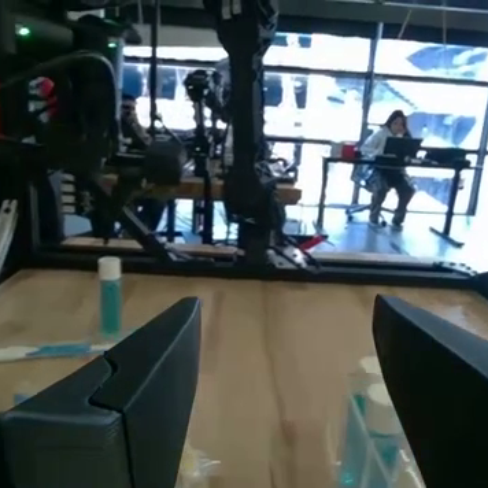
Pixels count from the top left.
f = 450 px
* **the toothbrush at column 25, row 351 approach-axis distance ahead of gripper:** 0.282 m
* **the tube at column 108, row 294 approach-axis distance ahead of gripper:** 0.331 m
* **fingertip-to-toothbrush at column 25, row 351 lateral offset:** 0.241 m to the left
* **L/R of the tube at column 108, row 294 w.r.t. gripper:** left
* **Cam view up-or-down from the gripper's centerline for the toothbrush at column 25, row 351:** down
